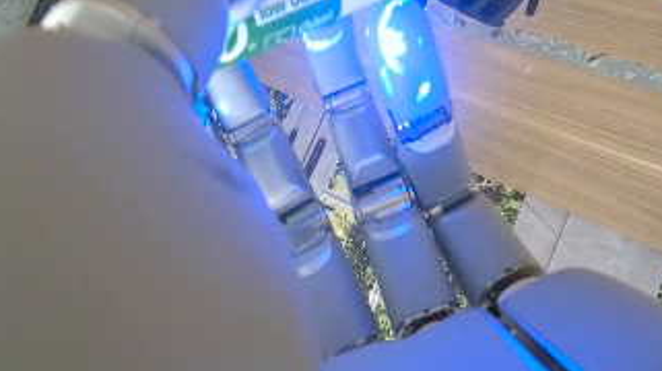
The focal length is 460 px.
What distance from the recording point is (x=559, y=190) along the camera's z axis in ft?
1.496

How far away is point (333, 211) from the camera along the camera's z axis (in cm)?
58.8

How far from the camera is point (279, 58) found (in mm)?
555

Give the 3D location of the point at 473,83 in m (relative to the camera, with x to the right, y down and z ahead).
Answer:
(0.112, -0.072, 0.367)

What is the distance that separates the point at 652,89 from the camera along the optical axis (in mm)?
266

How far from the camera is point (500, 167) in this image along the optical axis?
489mm

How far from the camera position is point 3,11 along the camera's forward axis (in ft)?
2.921

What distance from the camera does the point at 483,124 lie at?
1.389 ft

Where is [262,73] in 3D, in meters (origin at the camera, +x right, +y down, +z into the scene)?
(-0.089, -0.134, 0.628)

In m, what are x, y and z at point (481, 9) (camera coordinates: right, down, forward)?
(0.076, -0.081, 0.238)

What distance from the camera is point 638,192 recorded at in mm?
377

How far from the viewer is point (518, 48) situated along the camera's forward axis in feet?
0.987
